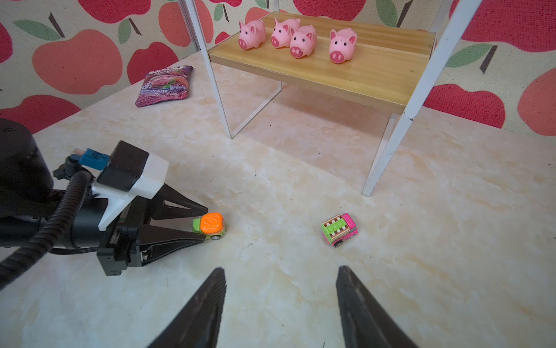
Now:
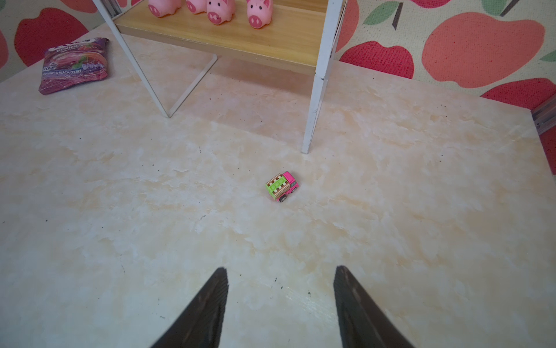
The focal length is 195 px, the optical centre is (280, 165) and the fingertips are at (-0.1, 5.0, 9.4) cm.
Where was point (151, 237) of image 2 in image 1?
[197, 255]
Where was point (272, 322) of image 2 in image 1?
out of view
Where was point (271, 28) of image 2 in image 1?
[351, 64]
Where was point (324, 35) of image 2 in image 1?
[425, 73]
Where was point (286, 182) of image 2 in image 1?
[346, 226]
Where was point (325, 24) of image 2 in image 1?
[430, 61]
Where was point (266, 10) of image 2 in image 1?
[350, 47]
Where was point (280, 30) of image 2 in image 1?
[362, 66]
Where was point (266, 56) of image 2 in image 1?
[348, 90]
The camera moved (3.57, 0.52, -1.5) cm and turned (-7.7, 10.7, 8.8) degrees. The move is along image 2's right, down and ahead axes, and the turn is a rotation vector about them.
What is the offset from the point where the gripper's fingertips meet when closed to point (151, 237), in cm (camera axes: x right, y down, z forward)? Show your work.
In image 1: (197, 255)
Lens distortion: small
Corrected for the turn = (197, 255) rotated by (7.7, -10.7, -8.8) degrees = (170, 246)
Disparity in x = 170 - 151 = 19 px
Pixels from centre = 170 - 280 = -110 px
Depth = (focal length × move right - pixels from centre × move ahead) / disparity = (195 × 3.57 - (-110) × (-1.5)) / 19 = (696.15 - 165) / 19 = 531.15 / 19 = 28.0 cm
Right of the camera ≈ -18.8 cm
Down from the camera ≈ 9.7 cm
Offset = (right, down, depth) - fingertips = (-18.8, 9.7, 28.0) - (-0.1, 5.0, 9.4) = (-18.7, 4.7, 18.6) cm
Between the fingers? no
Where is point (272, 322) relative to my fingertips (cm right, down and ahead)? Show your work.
In image 1: out of view, so can't triangulate
Depth by eye ≈ 23.3 cm
Right of the camera ≈ -0.9 cm
Down from the camera ≈ 17.6 cm
Offset = (right, down, depth) - fingertips = (-0.9, 17.6, 23.3) - (-0.1, 5.0, 9.4) = (-0.8, 12.6, 13.9) cm
Between the fingers? no
